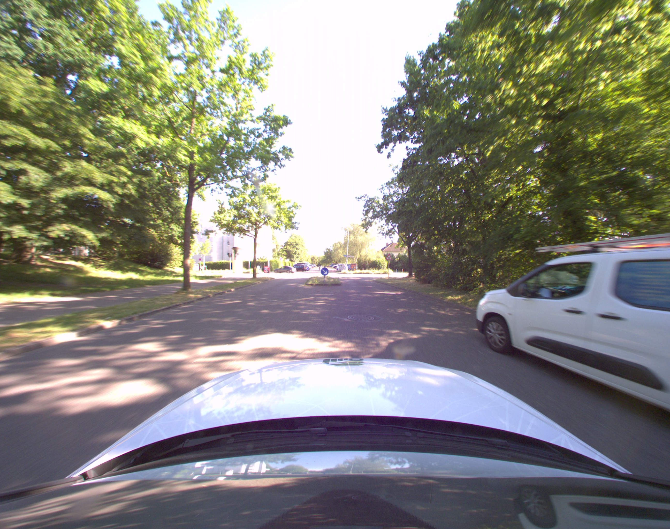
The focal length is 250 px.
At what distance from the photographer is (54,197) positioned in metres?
9.70

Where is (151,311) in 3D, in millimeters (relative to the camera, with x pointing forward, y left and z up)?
(8330, 6246, -1598)

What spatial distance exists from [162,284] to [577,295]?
838 inches

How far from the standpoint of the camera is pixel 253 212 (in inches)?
1008

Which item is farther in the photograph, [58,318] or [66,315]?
[66,315]

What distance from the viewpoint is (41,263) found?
17680 mm

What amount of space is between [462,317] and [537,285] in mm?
3989

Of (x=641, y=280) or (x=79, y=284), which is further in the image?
(x=79, y=284)

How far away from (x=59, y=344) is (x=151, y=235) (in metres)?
10.9

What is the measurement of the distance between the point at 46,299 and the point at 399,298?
48.8 ft

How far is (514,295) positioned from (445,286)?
33.7 feet

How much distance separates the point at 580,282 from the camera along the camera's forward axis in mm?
3096

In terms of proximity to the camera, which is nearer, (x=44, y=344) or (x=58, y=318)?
(x=44, y=344)

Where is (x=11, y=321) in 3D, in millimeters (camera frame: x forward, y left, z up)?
(6753, 8832, -1544)

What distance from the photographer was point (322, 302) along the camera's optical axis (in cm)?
1013

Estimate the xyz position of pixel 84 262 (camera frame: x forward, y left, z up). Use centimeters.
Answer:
(2037, 2070, 6)

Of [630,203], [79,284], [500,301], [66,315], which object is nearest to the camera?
[500,301]

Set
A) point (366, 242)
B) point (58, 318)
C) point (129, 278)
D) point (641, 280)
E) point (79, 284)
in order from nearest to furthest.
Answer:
point (641, 280) < point (58, 318) < point (79, 284) < point (129, 278) < point (366, 242)

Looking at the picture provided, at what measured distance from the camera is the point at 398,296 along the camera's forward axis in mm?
12457

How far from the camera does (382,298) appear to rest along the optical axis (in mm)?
11504

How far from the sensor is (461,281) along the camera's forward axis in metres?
12.4

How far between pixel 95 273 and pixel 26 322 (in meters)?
15.9

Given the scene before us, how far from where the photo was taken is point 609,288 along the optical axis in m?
2.86
